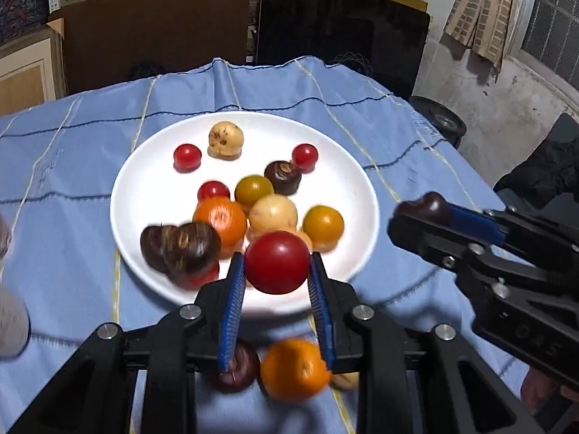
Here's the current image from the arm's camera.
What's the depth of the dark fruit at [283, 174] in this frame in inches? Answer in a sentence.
Looking through the camera, the dark fruit at [283, 174] is about 10.9 inches away.
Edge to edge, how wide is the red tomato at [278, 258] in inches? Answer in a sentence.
Measured across, the red tomato at [278, 258] comes to 1.0 inches.
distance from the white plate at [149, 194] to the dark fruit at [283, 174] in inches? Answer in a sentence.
The vector from the white plate at [149, 194] to the dark fruit at [283, 174] has a length of 5.4 inches.
